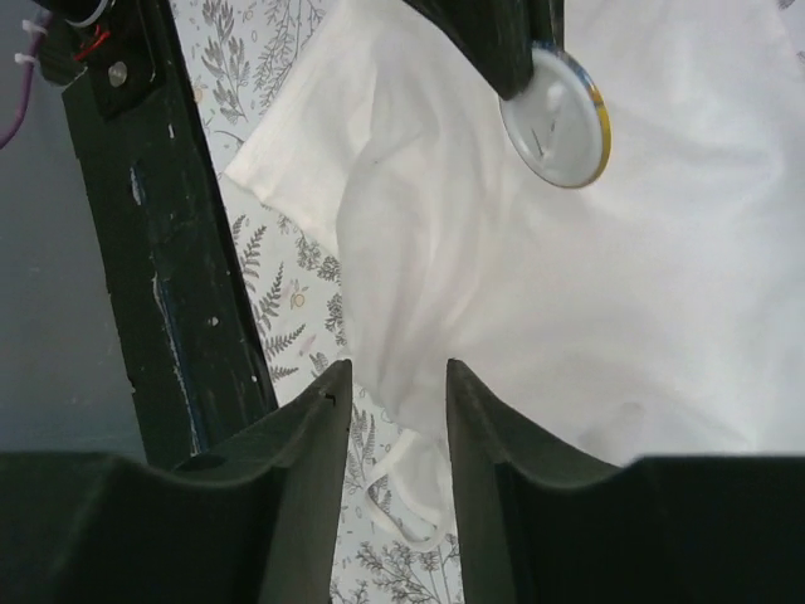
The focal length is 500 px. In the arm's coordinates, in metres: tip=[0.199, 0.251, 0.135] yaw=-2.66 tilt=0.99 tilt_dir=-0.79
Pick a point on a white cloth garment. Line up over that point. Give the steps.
White cloth garment: pixel (627, 307)
Where the gripper would land: (494, 356)
Gap right in the picture ≈ 0.064 m
Gap up in the picture ≈ 0.024 m
Picture right, in the arm's axes = (cos(yaw), sin(yaw)) = (cos(-2.66), sin(-2.66)) = (-0.886, -0.463)
Picture up, in the arm's axes = (-sin(yaw), cos(yaw)) = (0.463, -0.886)
Move = gap right × picture right + gap up × picture up = 0.064 × (-0.886, -0.463) + 0.024 × (0.463, -0.886) = (-0.046, -0.051) m
Goal = tip + move = (0.199, 0.251) + (-0.046, -0.051) = (0.153, 0.200) m
Distance to move = √((-0.046)² + (-0.051)²) = 0.069 m
Already lined up (within 0.02 m)? 0.069 ≥ 0.02, so no
